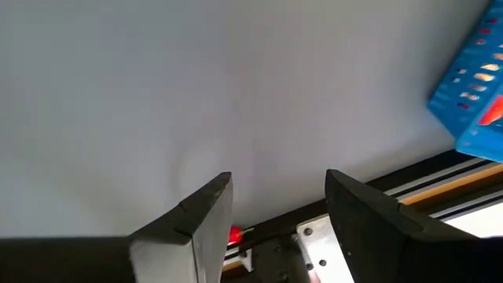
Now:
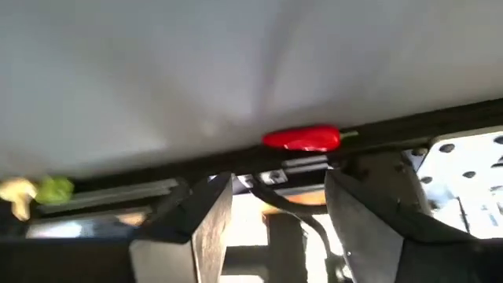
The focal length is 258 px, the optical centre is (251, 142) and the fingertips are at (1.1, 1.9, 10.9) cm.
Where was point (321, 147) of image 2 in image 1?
[229, 242]
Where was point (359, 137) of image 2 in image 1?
[255, 231]
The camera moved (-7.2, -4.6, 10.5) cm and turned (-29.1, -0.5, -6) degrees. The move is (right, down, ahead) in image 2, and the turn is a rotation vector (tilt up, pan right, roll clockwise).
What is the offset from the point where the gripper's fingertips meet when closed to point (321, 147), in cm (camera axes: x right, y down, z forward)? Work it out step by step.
Match in image 1: (229, 242)
Lens distortion: small
Corrected for the turn = (229, 242) rotated by (29.1, 0.5, 6) degrees = (229, 104)
Parallax in x = 229 − 321 = -92 px
Pixels from centre = 229 − 251 = -22 px
Depth = (focal length × move right − pixels from centre × move ahead) / parallax = (258 × (-7.2) − (-22) × 10.5) / (-92) = (-1857.6 − (-231)) / (-92) = -1626.6 / (-92) = 17.7 cm
Right of the camera = (x − centre x) × depth / focal length = (321 − 251) × 17.7 / 258 = 4.8 cm
Down from the camera = (y − centre y) × depth / focal length = (147 − 142) × 17.7 / 258 = 0.3 cm
Offset = (right, down, depth) − fingertips = (4.8, 0.3, 17.7) − (1.1, 1.9, 10.9) = (3.7, -1.6, 6.8) cm
Between the fingers? no
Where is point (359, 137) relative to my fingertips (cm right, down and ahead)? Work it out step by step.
Match in image 1: (255, 231)
Lens distortion: small
Corrected for the turn = (255, 231) rotated by (29.1, 0.5, 6) degrees = (255, 96)
Parallax in x = 255 − 359 = -104 px
Pixels from centre = 255 − 251 = 4 px
Depth = (focal length × move right − pixels from centre × move ahead) / parallax = (258 × (-7.2) − 4 × 10.5) / (-104) = (-1857.6 − 42) / (-104) = -1899.6 / (-104) = 18.3 cm
Right of the camera = (x − centre x) × depth / focal length = (359 − 251) × 18.3 / 258 = 7.7 cm
Down from the camera = (y − centre y) × depth / focal length = (137 − 142) × 18.3 / 258 = -0.4 cm
Offset = (right, down, depth) − fingertips = (7.7, -0.4, 18.3) − (1.1, 1.9, 10.9) = (6.6, -2.3, 7.4) cm
Between the fingers? no
